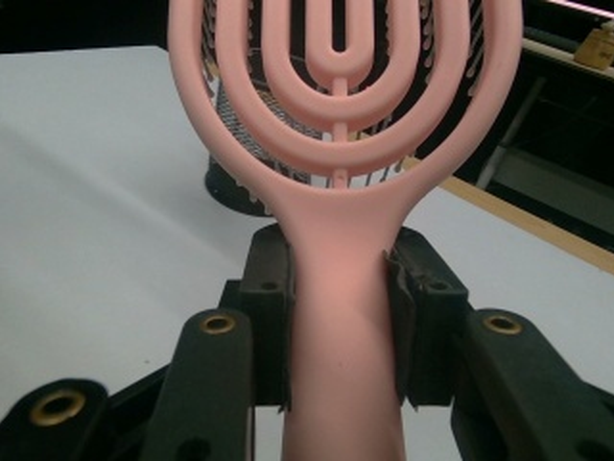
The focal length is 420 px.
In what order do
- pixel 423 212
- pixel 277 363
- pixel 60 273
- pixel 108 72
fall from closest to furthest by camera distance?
pixel 277 363
pixel 60 273
pixel 423 212
pixel 108 72

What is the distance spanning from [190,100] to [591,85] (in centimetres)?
111.1

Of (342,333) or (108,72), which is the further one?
(108,72)

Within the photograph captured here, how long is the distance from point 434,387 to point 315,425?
0.022 metres

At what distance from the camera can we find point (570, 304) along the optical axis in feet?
1.052

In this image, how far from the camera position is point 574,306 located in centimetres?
32.1

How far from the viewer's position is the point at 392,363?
8.1cm

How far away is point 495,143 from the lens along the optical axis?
1578 mm

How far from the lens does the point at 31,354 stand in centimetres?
18.2

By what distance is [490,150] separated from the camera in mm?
1605

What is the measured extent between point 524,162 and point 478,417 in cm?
172.7

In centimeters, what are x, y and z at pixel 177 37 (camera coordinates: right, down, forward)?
(-3.0, -4.5, 9.6)

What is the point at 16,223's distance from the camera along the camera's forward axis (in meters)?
0.243

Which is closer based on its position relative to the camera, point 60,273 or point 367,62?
point 367,62

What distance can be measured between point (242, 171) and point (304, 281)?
27 millimetres

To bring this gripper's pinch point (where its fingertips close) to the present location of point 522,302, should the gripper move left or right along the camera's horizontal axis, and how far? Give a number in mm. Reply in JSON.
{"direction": "right", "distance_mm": 152}

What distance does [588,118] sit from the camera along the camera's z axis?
1.453m

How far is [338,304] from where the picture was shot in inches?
3.30

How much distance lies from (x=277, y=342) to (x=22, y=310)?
184 mm

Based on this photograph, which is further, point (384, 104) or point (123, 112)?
point (123, 112)

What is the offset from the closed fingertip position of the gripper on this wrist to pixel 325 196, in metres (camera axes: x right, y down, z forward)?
(-0.003, -0.014, -0.022)

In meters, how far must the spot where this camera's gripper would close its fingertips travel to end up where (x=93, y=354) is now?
0.140

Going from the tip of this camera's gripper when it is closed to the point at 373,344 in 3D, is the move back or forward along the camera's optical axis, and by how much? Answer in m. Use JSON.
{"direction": "back", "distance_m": 0.031}

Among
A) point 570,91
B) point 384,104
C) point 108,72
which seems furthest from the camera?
point 570,91

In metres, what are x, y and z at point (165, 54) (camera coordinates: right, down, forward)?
(-0.194, -0.242, 0.569)

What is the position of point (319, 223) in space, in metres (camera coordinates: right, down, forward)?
(0.003, -0.001, 0.090)

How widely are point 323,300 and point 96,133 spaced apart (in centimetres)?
33.8
